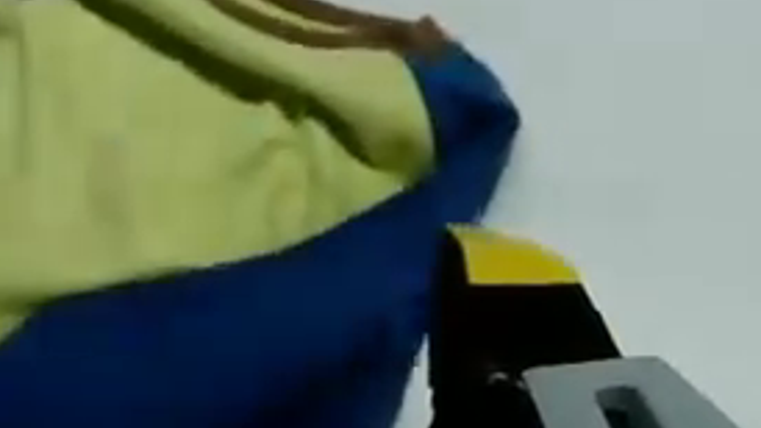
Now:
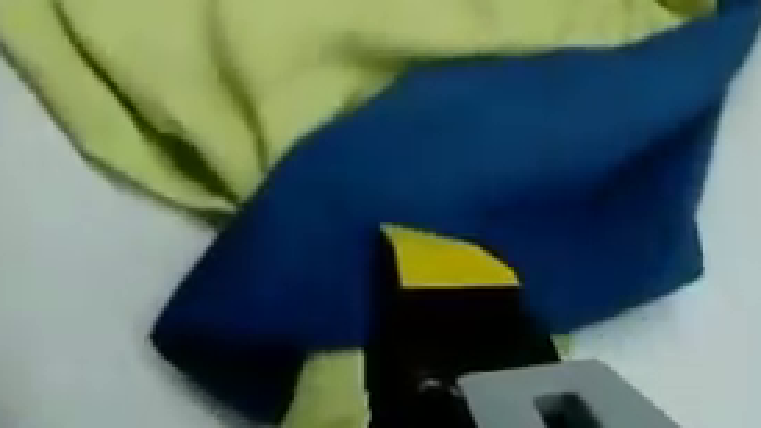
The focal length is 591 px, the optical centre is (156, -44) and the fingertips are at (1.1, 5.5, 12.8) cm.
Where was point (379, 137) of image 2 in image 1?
out of view
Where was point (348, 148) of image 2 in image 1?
out of view
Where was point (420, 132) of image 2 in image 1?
[46, 384]
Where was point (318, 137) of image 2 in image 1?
out of view
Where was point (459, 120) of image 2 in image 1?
[91, 366]
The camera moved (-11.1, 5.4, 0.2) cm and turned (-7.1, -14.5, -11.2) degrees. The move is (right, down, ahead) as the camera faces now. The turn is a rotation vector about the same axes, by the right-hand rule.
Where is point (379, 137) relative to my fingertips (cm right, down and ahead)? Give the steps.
In image 1: out of view, so can't triangulate
Depth by eye ~ 16.9 cm
Right of the camera ~ 6.9 cm
Down from the camera ~ 5.6 cm
Offset = (right, down, depth) - fingertips = (6.9, 5.6, 16.9) - (1.1, 5.5, 12.8) = (5.8, 0.1, 4.1) cm
Is that point where the fingertips would close? no
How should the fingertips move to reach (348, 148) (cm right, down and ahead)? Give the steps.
In image 1: out of view, so can't triangulate
Depth by eye ~ 16.8 cm
Right of the camera ~ 5.9 cm
Down from the camera ~ 5.9 cm
Offset = (right, down, depth) - fingertips = (5.9, 5.9, 16.8) - (1.1, 5.5, 12.8) = (4.8, 0.4, 4.0) cm
Is that point where the fingertips would close? no
